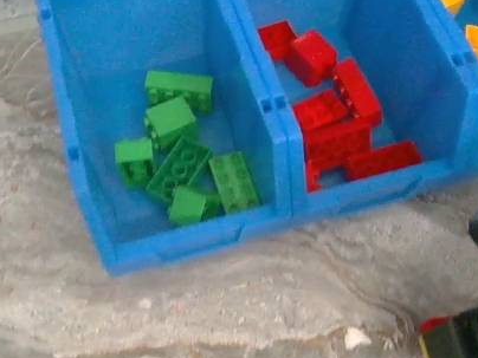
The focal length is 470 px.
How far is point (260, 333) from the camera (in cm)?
38.9
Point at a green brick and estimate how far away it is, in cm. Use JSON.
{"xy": [169, 122], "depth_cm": 42.2}
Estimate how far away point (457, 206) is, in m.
0.43
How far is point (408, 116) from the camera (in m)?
0.42
